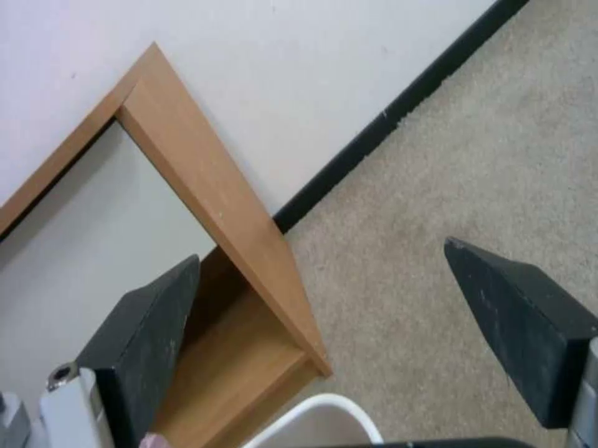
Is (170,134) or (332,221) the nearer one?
(170,134)

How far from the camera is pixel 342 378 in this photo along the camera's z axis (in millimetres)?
514

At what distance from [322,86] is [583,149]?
1.584 ft

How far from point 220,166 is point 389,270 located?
345 millimetres

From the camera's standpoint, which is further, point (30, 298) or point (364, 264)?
point (364, 264)

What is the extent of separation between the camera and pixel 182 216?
0.350 metres

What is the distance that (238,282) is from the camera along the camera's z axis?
69.2 cm

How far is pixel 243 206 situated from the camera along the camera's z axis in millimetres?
532

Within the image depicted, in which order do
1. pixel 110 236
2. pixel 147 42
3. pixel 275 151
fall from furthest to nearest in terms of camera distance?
pixel 275 151 > pixel 147 42 > pixel 110 236

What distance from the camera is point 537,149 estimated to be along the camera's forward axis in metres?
0.542

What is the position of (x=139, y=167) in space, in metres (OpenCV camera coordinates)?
(-0.165, -0.046, 0.313)

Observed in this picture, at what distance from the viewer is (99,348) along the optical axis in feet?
0.256

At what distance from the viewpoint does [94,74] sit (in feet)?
1.783

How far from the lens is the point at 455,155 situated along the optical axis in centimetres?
64.0

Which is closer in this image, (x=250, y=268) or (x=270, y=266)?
(x=250, y=268)

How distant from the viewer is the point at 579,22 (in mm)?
644

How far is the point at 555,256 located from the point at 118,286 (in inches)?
23.45

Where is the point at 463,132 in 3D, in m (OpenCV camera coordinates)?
(0.361, -0.155, 0.660)

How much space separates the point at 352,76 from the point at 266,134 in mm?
224

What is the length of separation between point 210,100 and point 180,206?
0.337 metres

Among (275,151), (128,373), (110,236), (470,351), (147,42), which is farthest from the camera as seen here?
(275,151)

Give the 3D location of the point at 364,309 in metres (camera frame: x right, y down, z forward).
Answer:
(0.122, 0.116, 0.565)

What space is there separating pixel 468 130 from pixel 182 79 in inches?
23.75
